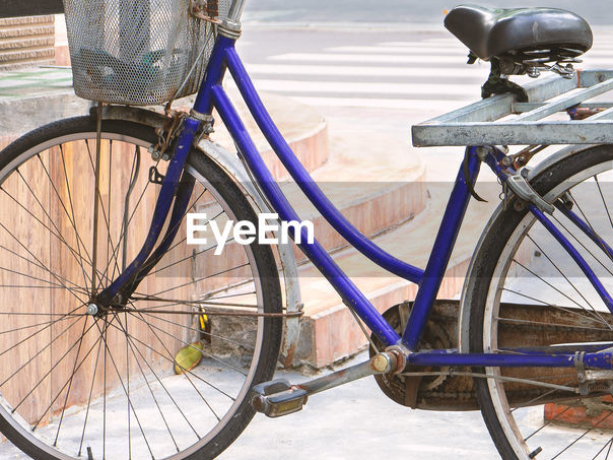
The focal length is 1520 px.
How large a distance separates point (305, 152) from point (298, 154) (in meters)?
0.19

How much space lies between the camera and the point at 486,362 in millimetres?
3229

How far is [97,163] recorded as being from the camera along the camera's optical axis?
369 cm

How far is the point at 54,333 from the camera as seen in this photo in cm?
428

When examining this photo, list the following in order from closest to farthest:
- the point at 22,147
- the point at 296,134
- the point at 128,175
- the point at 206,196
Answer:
1. the point at 22,147
2. the point at 128,175
3. the point at 206,196
4. the point at 296,134

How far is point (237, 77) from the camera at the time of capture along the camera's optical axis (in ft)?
11.7

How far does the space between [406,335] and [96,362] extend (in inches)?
52.3

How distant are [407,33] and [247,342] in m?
13.6

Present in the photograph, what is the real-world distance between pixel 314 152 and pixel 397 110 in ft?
13.4

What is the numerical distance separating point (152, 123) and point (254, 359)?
622 mm

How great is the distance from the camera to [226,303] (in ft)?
15.3

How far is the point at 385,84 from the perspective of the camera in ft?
40.5

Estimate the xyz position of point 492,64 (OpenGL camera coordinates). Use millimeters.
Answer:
(412, 366, -3358)

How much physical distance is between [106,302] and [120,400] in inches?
28.9

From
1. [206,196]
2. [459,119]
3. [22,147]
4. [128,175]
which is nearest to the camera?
[459,119]

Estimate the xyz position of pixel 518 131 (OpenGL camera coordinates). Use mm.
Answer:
(412, 192, -2952)

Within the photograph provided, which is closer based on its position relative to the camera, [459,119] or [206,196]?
[459,119]

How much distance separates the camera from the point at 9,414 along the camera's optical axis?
3.88 m

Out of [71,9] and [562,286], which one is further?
[562,286]

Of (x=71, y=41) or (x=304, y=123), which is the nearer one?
(x=71, y=41)

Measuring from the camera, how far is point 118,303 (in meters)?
3.81

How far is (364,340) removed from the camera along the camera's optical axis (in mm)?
4954

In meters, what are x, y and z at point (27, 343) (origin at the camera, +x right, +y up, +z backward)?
(-0.76, -0.31, -4.18)
